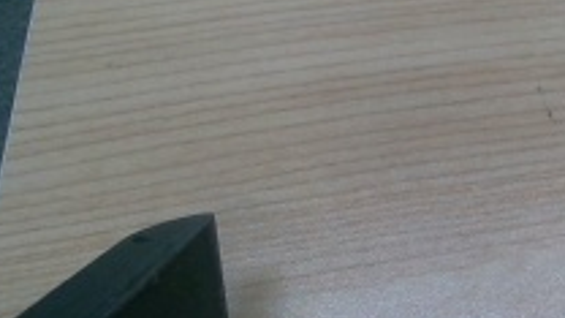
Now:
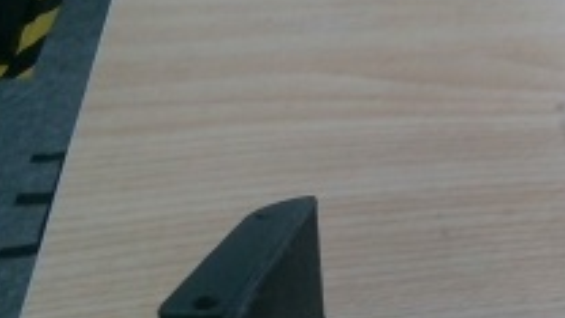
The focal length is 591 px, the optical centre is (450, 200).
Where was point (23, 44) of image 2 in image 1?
out of view
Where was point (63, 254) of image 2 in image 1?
[36, 156]
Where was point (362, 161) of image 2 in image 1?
[427, 20]
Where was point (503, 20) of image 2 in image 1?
out of view
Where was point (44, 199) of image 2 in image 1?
hidden
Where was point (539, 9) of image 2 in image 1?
out of view
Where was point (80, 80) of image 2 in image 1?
out of view
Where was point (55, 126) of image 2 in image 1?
hidden
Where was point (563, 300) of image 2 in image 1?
out of view
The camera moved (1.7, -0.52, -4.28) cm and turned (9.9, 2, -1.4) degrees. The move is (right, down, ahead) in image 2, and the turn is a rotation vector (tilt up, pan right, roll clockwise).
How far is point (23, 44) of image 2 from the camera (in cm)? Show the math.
Match in image 1: out of view, so can't triangulate
Depth: about 109.2 cm
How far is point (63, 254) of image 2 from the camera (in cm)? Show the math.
Match in image 1: (36, 156)
Lens distortion: small
Without the rotation = (36, 156) rotated by (-9.9, -2, 1.4) degrees = (4, 248)
Parallax in x = 4 - 63 = -59 px
Pixels from centre = 4 - 450 = -446 px
Depth = (focal length * move right - pixels from centre * move ahead) / parallax = (591 * 1.7 - (-446) * (-4.28)) / (-59) = (1004.7 - 1908.88) / (-59) = -904.18 / (-59) = 15.3 cm
